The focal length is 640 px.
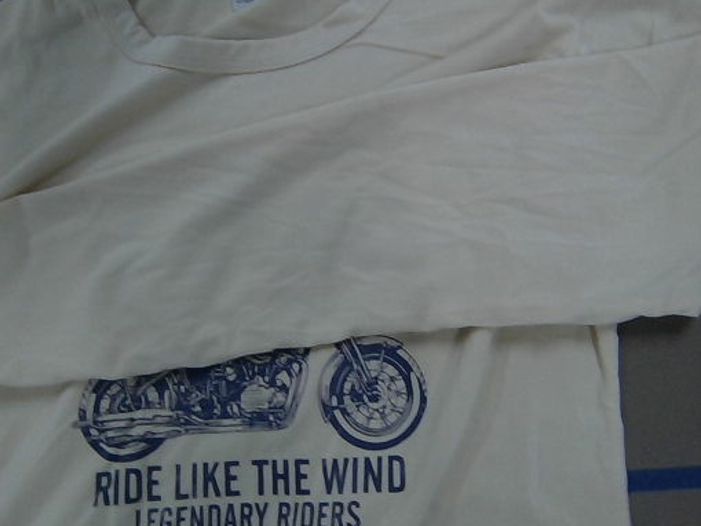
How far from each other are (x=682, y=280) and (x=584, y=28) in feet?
0.468

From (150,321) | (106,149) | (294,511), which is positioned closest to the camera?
(294,511)

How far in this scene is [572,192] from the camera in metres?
0.325

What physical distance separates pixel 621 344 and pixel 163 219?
0.241 meters

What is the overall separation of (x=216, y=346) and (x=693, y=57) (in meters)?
0.288

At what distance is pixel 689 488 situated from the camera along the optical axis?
11.82 inches

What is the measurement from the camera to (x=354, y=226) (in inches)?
13.03

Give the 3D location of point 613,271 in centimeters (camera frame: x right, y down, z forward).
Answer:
(12.6, 0.4, 31.1)

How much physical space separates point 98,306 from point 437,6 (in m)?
0.246

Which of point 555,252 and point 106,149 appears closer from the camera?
point 555,252

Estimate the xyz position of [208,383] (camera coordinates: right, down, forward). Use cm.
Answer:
(-7.2, 6.1, 32.0)

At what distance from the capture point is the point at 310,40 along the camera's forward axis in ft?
1.162

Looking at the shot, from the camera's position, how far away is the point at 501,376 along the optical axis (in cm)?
31.2

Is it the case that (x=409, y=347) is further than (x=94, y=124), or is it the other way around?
(x=94, y=124)

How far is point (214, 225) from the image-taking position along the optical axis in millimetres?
335

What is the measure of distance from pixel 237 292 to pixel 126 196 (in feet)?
0.273

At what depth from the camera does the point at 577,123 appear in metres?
0.334

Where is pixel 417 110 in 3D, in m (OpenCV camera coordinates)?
(0.036, -0.081, 0.341)

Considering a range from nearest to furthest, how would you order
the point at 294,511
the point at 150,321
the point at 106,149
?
1. the point at 294,511
2. the point at 150,321
3. the point at 106,149

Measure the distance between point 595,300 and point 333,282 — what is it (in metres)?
0.126

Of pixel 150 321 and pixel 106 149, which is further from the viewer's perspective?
pixel 106 149

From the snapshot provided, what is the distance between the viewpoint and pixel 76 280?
13.11 inches

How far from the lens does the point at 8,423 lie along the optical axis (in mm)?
320
